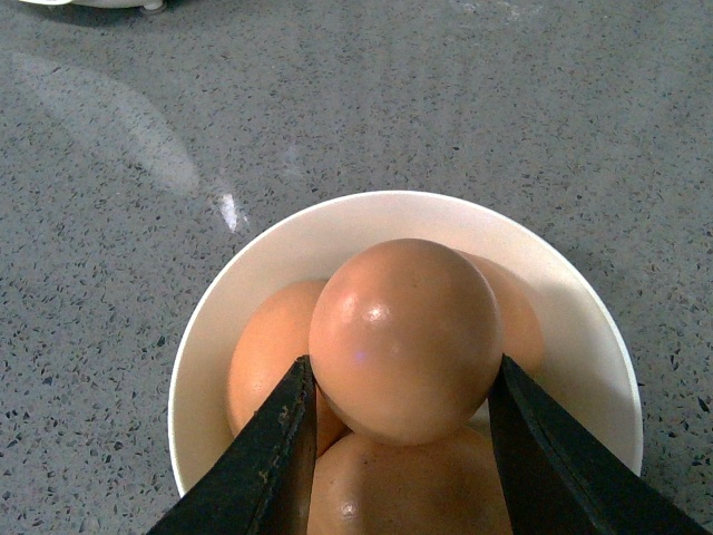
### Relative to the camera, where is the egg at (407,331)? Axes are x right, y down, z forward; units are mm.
(9, 11, 82)

